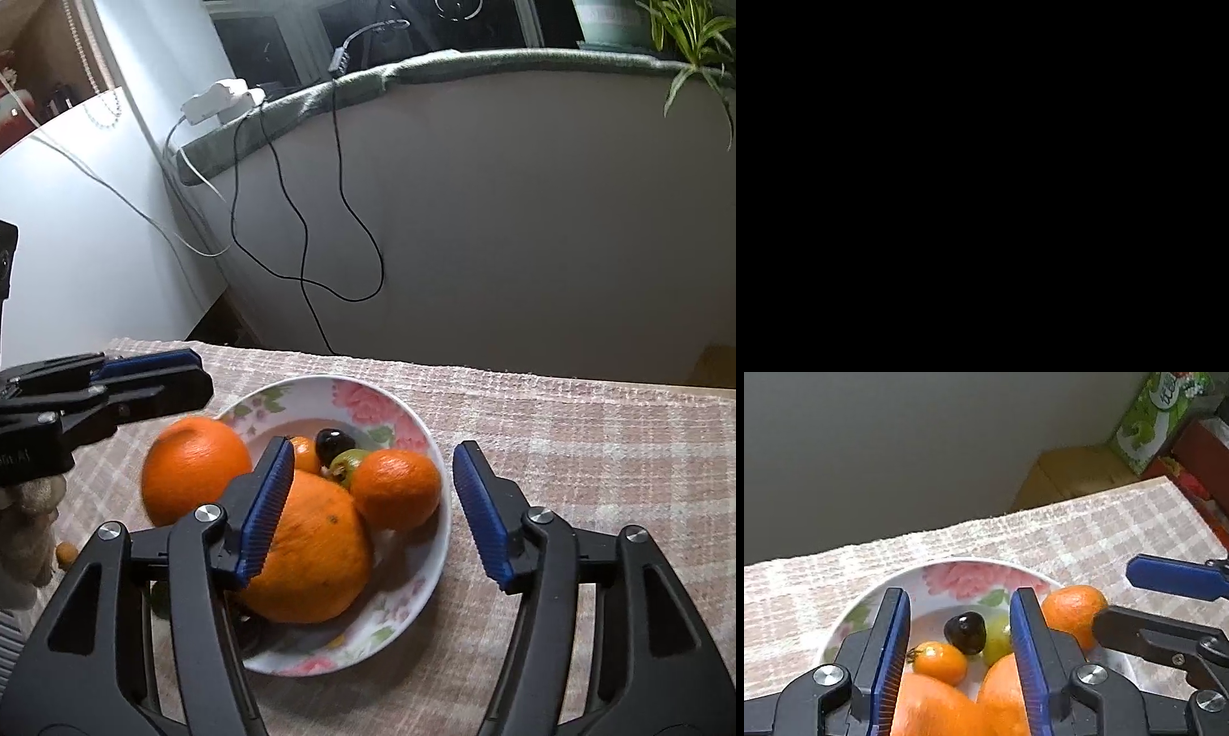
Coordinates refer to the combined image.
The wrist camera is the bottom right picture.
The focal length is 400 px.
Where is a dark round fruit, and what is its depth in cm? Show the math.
Location: (968, 631)
Edges: (944, 636), (986, 631)
Size in the image = √((986 − 944)² + (636 − 631)²) = 42 px
Actual size ≈ 2.2 cm
Depth = focal length × actual size ÷ size in the image = 400 × 2.2 ÷ 42 = 21.0 cm
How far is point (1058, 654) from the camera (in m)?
0.086
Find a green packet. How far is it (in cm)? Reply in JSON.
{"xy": [1161, 402], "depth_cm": 77.1}
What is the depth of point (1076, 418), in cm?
78.1
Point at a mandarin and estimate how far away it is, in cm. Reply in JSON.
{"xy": [1073, 610], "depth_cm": 19.6}
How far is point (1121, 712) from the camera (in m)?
0.064
